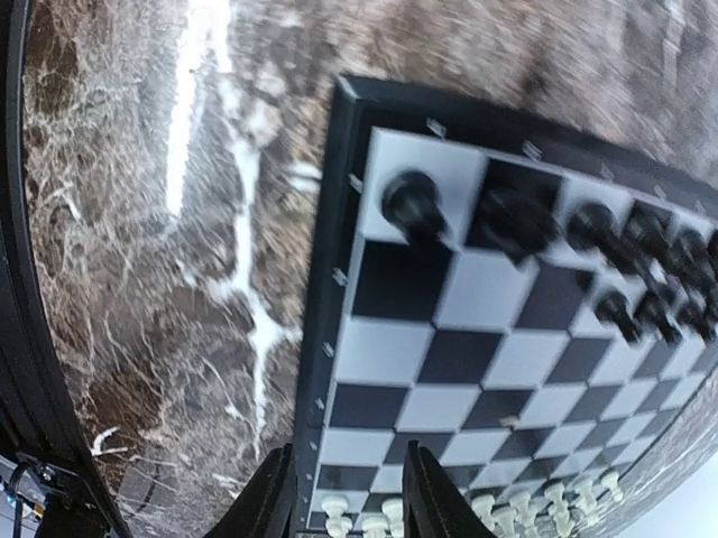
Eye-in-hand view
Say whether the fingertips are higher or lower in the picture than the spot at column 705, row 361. Lower
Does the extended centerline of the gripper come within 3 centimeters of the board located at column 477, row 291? No
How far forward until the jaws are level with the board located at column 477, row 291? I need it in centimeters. 5
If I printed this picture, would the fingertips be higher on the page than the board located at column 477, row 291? No
